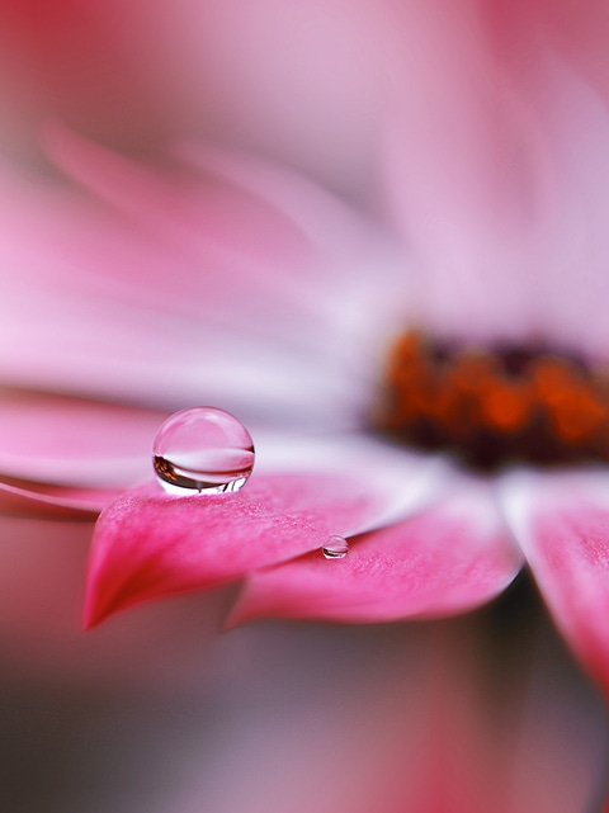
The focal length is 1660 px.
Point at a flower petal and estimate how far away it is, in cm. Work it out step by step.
Location: (217, 535)
Endpoints: (90, 568), (379, 492)
Apparent size = √((379 - 90)² + (568 - 492)²) = 299 px
Actual size ≈ 1.4 cm
Depth = focal length × actual size / apparent size = 1660 × 1.4 / 299 = 7.8 cm
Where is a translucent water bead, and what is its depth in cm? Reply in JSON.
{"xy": [202, 452], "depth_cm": 8.6}
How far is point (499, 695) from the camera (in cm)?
7.3
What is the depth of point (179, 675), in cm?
7.5
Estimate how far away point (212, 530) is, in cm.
7.6
